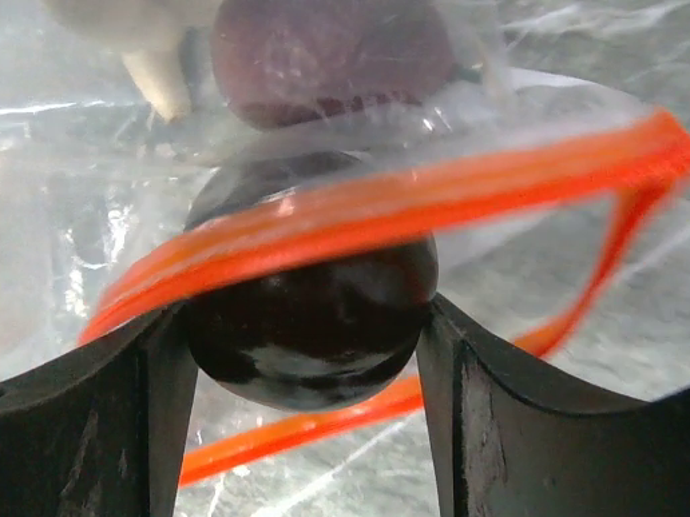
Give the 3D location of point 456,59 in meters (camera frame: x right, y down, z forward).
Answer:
(0.035, -0.062, 0.162)

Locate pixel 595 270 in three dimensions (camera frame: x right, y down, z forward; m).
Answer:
(0.082, 0.004, 0.174)

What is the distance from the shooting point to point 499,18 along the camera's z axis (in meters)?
0.156

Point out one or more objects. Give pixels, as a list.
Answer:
- zip strip [403,214]

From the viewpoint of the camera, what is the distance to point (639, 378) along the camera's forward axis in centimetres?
18.3

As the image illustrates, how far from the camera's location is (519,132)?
161mm

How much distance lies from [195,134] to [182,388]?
10.1 centimetres

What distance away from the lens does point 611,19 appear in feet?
0.492

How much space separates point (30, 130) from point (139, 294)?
5.20 inches

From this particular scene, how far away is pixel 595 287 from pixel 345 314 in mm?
103

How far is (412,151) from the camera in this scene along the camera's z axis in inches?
6.36

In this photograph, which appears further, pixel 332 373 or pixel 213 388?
pixel 213 388

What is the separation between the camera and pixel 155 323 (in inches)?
4.50

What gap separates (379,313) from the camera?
11.8 cm

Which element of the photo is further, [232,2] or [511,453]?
[232,2]

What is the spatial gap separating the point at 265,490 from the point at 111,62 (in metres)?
0.190

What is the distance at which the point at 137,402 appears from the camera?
9.7 cm

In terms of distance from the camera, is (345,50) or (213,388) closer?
(345,50)
